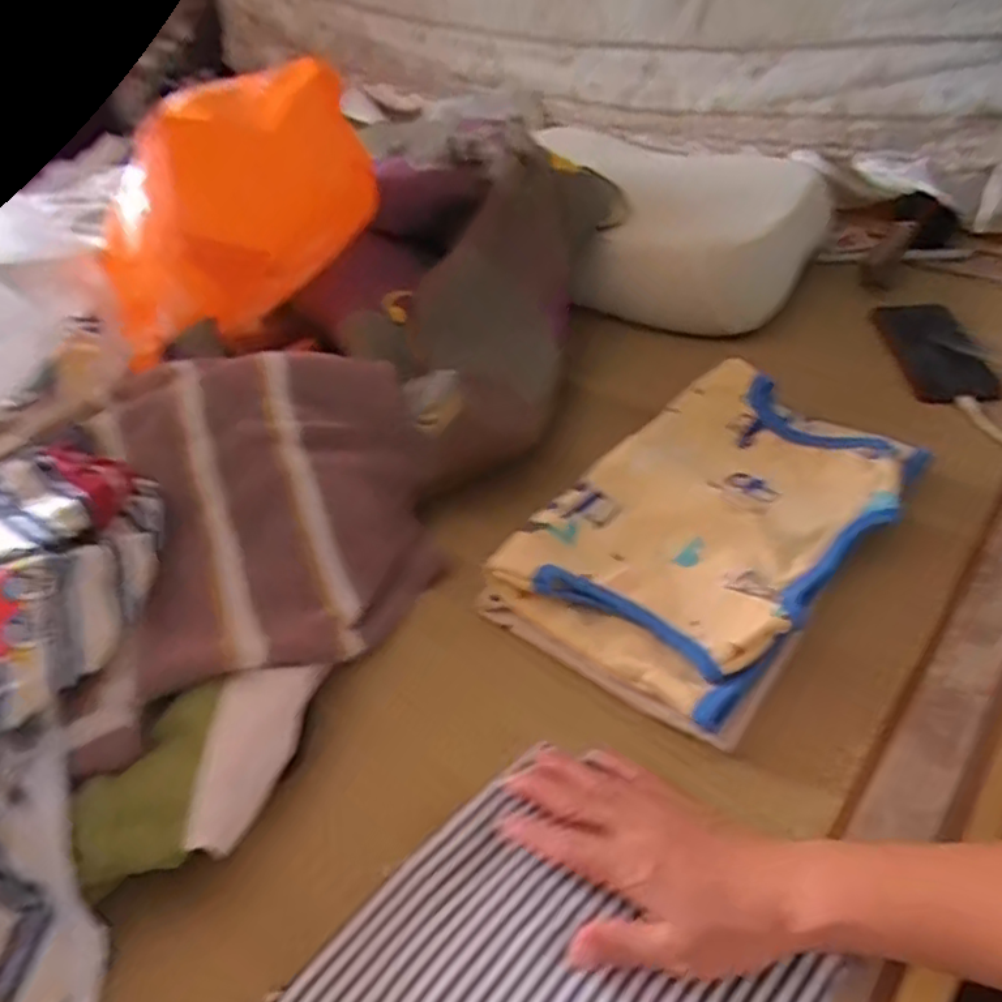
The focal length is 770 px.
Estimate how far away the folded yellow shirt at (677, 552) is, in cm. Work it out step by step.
Endpoints: (775, 384), (566, 664)
Actual span ≈ 27.9 cm
Span in the image = √((775 − 566)² + (664 − 384)²) = 349 px
Distance = focal length × actual span / span in the image = 770 × 27.9 / 349 = 61.6 cm
